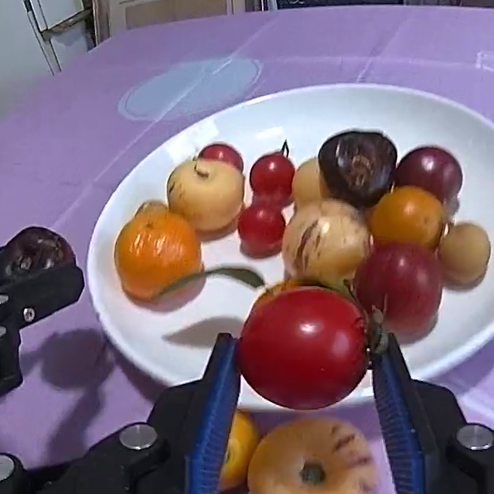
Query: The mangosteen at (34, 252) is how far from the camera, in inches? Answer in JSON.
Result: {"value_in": 7.5}
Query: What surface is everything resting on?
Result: It is a table covered with a light purple cloth.
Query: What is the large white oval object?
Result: It is a plate holding assorted fruit.
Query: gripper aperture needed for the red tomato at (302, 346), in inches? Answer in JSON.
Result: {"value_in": 1.2}
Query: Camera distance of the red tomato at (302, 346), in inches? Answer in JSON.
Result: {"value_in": 4.2}
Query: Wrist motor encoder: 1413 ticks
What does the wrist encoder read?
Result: The wrist motor encoder reads 1413 ticks.
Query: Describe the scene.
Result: A gripper with blue-lined fingers holds a shiny red fruit in front of a white plate. The plate holds assorted round fruits in red, orange, pale yellow and dark purple. More fruit sits off the plate, and another black gripper part is visible at the left.
